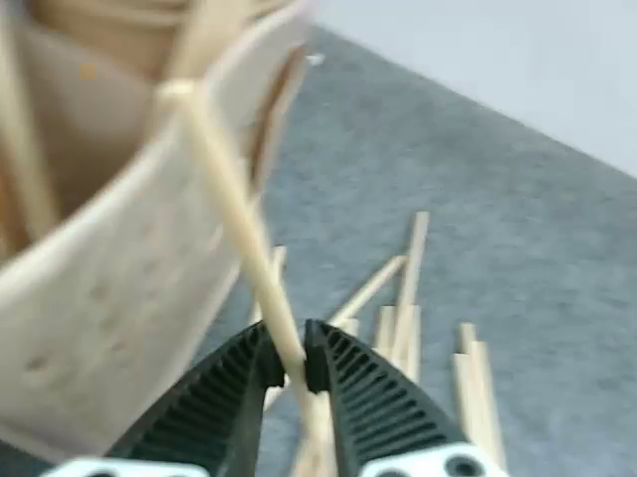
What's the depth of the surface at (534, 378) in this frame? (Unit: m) about 0.256 metres
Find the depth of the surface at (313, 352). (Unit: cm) about 11.7 centimetres
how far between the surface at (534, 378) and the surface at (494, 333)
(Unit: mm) about 32 millimetres
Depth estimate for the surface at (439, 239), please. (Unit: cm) about 30.1 centimetres
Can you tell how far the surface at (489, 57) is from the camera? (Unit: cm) about 38.3 centimetres
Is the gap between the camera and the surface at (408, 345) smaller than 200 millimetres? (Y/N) N
